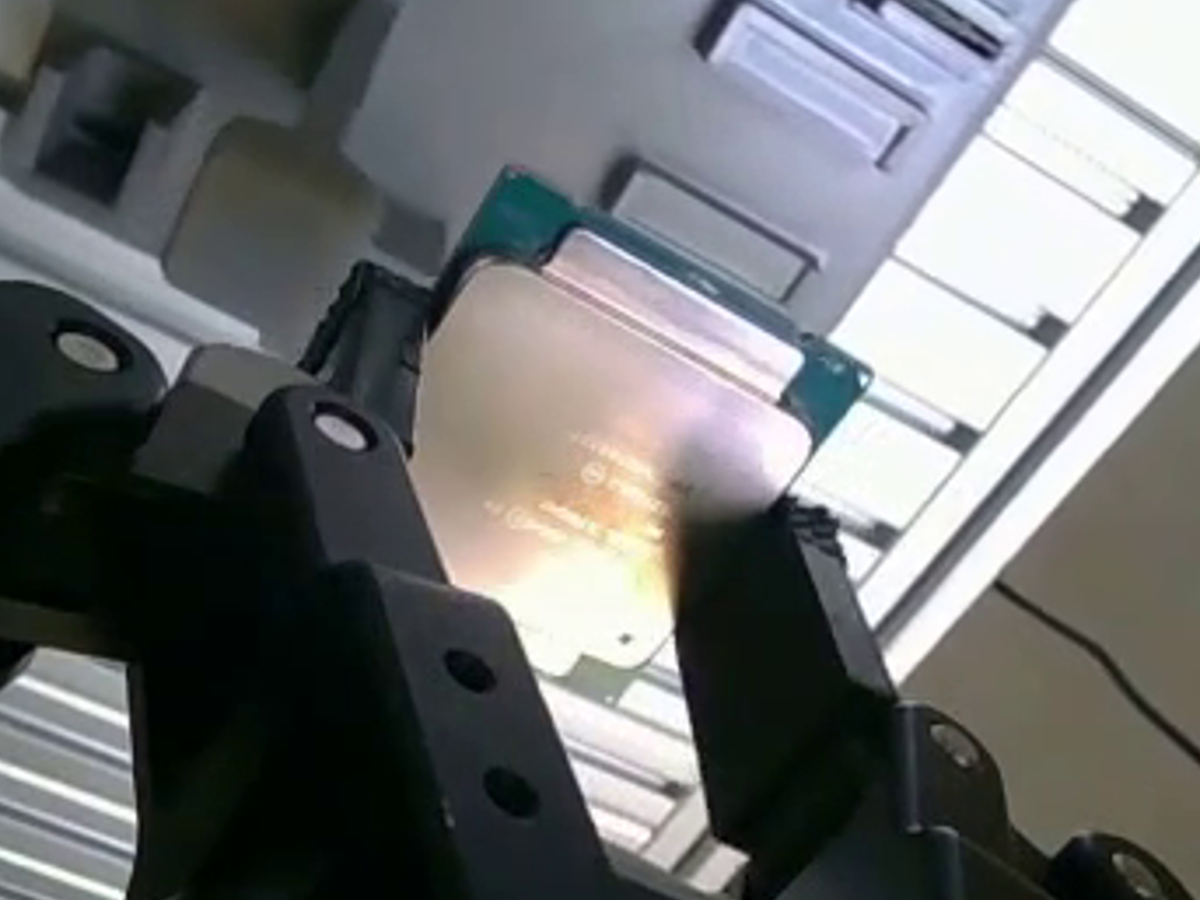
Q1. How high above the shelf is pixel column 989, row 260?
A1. Measured up from the shelf, pixel column 989, row 260 is at 0 mm.

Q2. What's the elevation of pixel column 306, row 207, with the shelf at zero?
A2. Pixel column 306, row 207 is 144 mm above the shelf.

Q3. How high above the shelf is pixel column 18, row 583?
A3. Relative to the shelf, the height of pixel column 18, row 583 is 275 mm.

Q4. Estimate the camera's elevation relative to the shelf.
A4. The camera is 357 mm above the shelf.

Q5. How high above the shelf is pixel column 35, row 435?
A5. Measured up from the shelf, pixel column 35, row 435 is at 273 mm.

